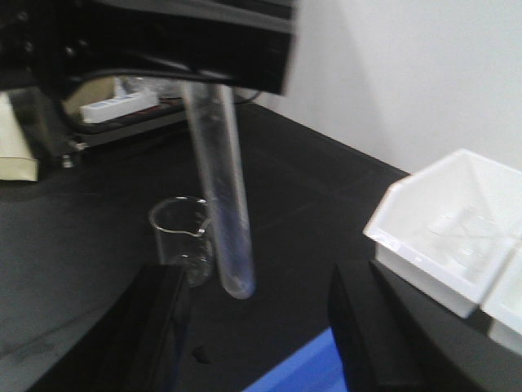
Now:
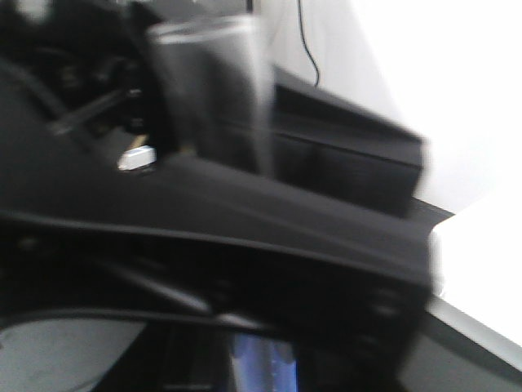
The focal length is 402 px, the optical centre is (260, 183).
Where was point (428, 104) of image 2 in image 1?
[396, 67]
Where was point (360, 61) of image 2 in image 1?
[333, 20]
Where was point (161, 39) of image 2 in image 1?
out of view
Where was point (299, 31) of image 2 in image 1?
out of view
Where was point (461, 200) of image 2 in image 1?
[420, 162]
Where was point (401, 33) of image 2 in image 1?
out of view
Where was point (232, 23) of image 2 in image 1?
out of view
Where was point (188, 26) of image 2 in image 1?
out of view
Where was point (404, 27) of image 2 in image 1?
out of view
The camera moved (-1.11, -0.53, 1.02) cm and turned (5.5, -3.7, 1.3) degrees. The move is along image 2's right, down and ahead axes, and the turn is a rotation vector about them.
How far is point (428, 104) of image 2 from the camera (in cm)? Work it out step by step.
Match in image 1: (396, 67)
Lens distortion: small
Corrected for the turn = (396, 67) rotated by (-5.5, 3.7, -1.3) degrees = (420, 102)
Parallax in x = 420 - 428 = -8 px, too small to triangulate
Depth by eye ≈ 75.2 cm
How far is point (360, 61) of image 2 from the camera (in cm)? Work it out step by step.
Match in image 1: (333, 20)
Lens distortion: small
Corrected for the turn = (333, 20) rotated by (-5.5, 3.7, -1.3) degrees = (354, 60)
Parallax in x = 354 - 360 = -6 px, too small to triangulate
Depth by eye ≈ 85.2 cm
